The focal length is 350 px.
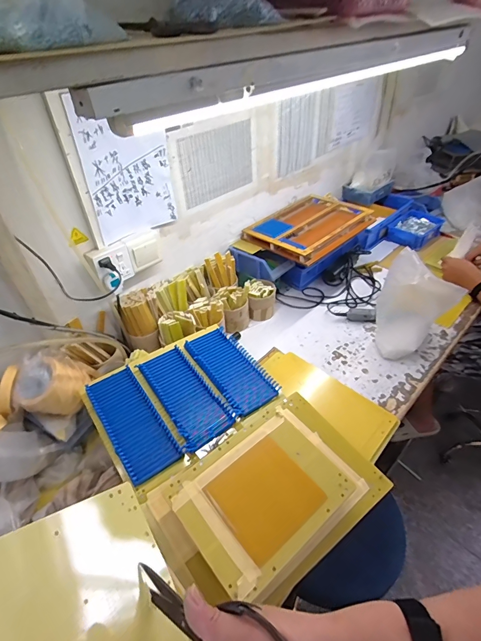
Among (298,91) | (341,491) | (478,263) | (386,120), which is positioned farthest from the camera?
(386,120)

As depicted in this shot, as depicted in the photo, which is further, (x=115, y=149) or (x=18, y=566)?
(x=115, y=149)

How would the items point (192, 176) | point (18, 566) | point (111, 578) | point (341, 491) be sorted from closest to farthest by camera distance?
point (18, 566), point (111, 578), point (341, 491), point (192, 176)

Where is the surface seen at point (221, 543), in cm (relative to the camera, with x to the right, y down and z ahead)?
(-2.7, 32.0, 50.9)

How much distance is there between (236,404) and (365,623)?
18.26 inches

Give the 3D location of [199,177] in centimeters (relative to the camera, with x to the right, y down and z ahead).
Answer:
(-11.1, -39.3, 97.0)

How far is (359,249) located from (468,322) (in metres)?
0.465

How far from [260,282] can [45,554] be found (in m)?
0.885

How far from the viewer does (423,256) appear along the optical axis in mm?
1328

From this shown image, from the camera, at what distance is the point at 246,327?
109.9 centimetres

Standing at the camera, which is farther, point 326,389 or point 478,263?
point 478,263

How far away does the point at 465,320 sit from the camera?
1.120 meters

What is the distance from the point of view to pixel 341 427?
0.804 metres

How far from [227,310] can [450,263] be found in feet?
2.736

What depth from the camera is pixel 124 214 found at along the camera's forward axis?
841 mm

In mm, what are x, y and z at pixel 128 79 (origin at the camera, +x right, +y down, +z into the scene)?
(-135, -292, 428)

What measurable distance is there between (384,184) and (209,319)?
41.06 inches

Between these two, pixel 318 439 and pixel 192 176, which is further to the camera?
pixel 192 176

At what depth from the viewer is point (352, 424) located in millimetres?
797

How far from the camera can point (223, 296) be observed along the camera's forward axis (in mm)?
1041

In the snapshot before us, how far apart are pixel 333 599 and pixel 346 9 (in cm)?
114.6

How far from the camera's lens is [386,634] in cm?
28.6

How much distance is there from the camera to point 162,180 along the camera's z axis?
34.56 inches
